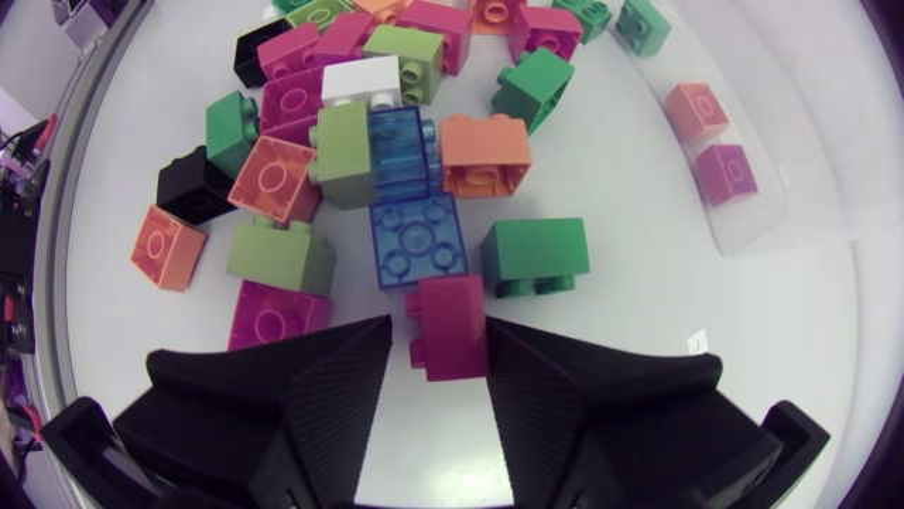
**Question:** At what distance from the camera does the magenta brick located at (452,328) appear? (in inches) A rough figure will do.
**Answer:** The depth is 4 in.

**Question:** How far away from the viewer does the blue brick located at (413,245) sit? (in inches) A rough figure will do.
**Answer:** Roughly 4 in from the viewpoint.

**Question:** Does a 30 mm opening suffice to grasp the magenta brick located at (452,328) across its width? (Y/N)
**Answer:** Y

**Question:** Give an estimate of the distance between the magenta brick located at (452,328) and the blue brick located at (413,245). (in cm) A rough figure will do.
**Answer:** About 3 cm apart.

